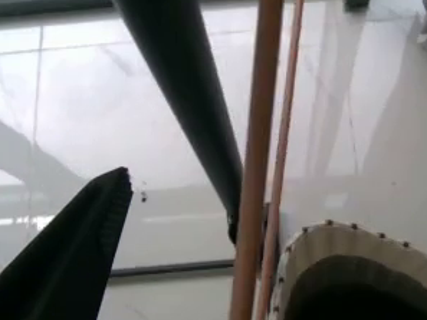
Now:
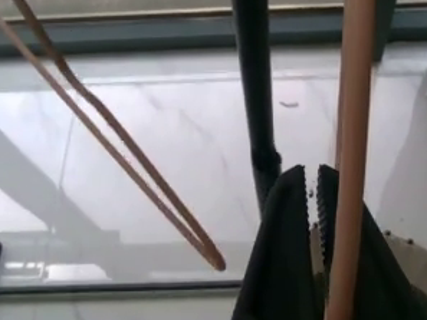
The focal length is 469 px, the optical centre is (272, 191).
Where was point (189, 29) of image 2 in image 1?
out of view
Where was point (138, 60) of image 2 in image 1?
[102, 18]
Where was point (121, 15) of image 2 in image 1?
out of view
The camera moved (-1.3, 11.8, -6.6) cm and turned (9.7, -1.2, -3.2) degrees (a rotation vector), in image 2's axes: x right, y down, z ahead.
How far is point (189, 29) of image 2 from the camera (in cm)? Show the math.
Same point in image 1: out of view, so can't triangulate
Depth ≈ 135.9 cm
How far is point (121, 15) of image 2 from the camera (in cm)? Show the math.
Same point in image 1: out of view, so can't triangulate
Depth ≈ 134.3 cm
